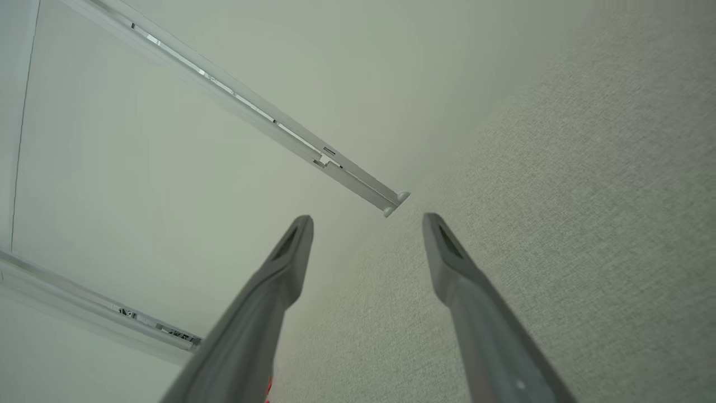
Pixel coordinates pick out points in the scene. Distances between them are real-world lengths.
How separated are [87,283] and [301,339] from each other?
114.7 centimetres

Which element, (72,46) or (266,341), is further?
(72,46)

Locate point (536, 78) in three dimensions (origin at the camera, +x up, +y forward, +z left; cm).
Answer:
(16.6, 36.6, -24.2)

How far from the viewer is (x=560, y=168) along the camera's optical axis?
0.241 meters

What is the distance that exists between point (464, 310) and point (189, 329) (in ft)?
4.828

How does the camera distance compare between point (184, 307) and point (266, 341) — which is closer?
point (266, 341)

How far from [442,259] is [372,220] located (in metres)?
0.811

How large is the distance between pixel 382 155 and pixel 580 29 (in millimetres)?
506

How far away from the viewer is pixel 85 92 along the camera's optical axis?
28.00 inches

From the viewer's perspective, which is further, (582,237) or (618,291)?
(582,237)

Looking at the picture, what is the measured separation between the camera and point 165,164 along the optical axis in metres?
0.810

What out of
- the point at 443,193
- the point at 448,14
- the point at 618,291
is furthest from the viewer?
the point at 448,14

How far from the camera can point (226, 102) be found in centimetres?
71.3

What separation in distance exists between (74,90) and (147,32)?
0.970 feet

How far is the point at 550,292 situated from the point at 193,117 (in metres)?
0.853

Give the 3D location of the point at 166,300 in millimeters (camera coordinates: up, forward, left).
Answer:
(-407, 1106, 783)

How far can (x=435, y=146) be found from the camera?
30.30 inches

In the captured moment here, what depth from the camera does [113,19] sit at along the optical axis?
61.3 cm

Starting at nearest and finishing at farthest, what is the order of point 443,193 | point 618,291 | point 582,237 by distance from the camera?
1. point 618,291
2. point 582,237
3. point 443,193

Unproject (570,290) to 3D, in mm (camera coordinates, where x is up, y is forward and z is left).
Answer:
(-61, 184, -144)

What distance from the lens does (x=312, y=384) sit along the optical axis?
1.254ft

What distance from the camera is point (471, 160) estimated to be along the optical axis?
0.374 m

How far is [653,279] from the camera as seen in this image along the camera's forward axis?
0.493 feet
